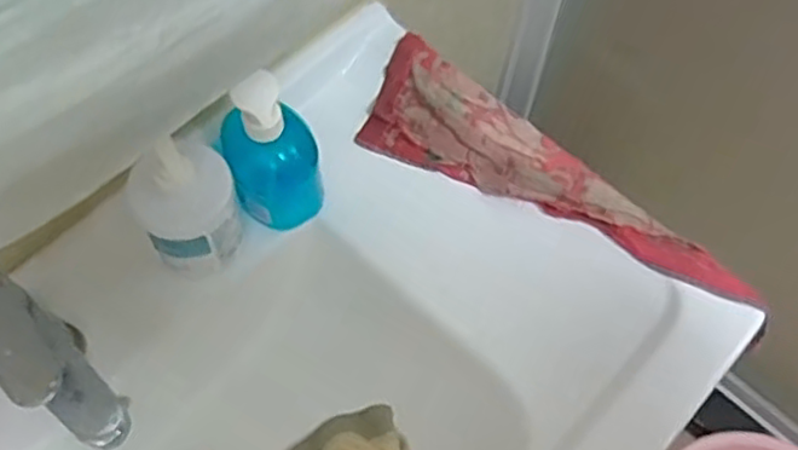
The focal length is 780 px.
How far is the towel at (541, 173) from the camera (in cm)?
72.1
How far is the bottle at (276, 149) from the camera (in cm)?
63.4
